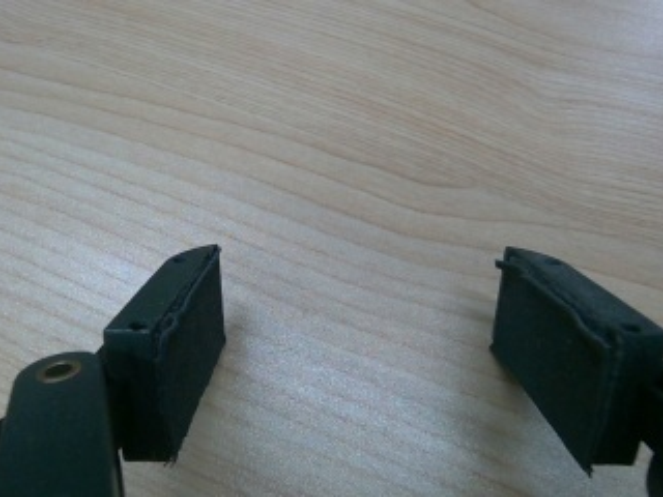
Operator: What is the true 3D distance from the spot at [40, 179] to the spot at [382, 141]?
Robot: 4.0 inches.
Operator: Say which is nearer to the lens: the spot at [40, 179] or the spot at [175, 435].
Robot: The spot at [175, 435].
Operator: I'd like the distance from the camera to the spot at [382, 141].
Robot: 5.4 inches.
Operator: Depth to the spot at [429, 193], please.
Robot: 5.0 inches.
